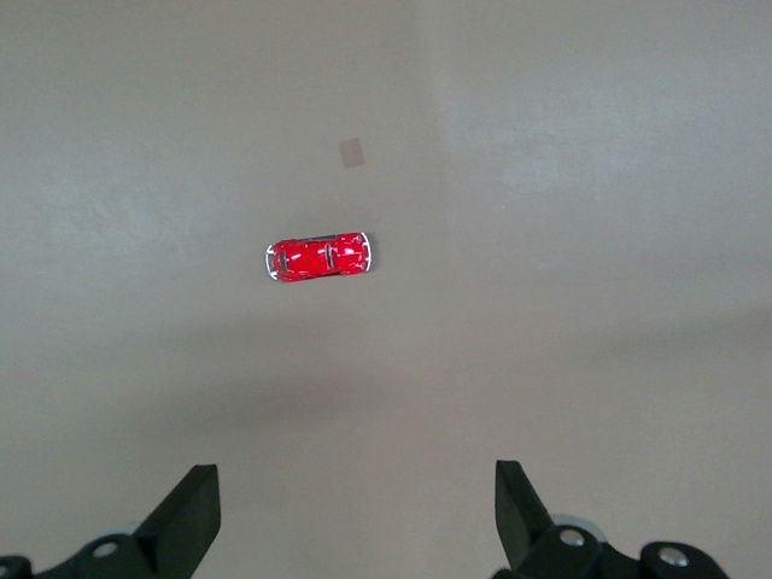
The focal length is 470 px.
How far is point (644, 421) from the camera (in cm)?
54.8
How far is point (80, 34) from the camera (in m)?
0.506
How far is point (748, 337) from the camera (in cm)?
52.9
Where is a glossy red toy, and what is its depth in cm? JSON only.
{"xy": [293, 259], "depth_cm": 51.6}
